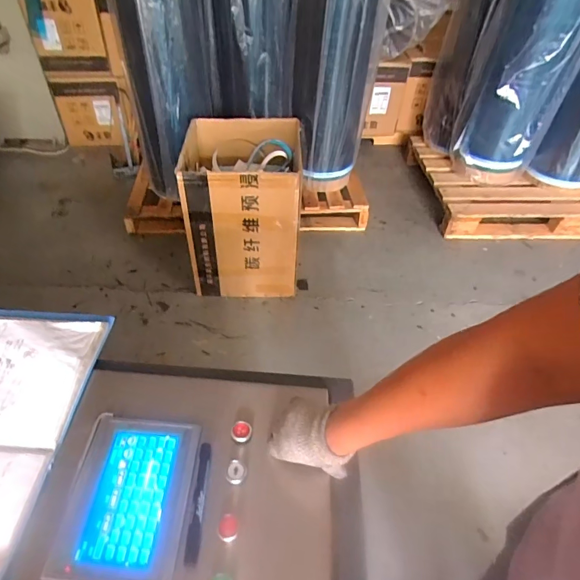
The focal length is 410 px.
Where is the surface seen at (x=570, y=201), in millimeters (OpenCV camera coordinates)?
(1475, -463, 2328)

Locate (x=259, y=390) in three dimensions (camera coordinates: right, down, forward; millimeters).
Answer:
(-47, 151, 616)

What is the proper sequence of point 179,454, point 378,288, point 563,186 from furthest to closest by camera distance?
point 563,186, point 378,288, point 179,454

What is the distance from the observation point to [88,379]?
1.998ft

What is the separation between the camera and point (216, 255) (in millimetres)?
1631

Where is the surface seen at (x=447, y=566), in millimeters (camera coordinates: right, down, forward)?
(414, 733, 1117)

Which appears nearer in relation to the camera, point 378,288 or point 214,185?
point 214,185

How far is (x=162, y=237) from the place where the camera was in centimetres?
197.1

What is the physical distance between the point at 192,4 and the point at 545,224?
77.01 inches

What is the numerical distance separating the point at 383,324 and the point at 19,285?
1.58 meters

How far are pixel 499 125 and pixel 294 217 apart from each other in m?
1.34

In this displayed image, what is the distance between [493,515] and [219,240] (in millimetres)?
1222

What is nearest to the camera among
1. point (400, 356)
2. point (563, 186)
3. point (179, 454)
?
point (179, 454)

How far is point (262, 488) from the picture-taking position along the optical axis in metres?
0.51

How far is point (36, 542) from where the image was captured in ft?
1.50

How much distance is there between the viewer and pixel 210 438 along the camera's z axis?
1.778ft

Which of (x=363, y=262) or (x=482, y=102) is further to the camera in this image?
(x=482, y=102)

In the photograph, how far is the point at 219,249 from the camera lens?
5.219 feet

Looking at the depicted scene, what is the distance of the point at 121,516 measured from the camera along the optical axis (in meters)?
0.48

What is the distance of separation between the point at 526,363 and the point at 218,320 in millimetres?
1412

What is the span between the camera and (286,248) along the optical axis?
162.4 centimetres

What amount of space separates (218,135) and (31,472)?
1.51 metres

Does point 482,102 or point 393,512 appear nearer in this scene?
point 393,512
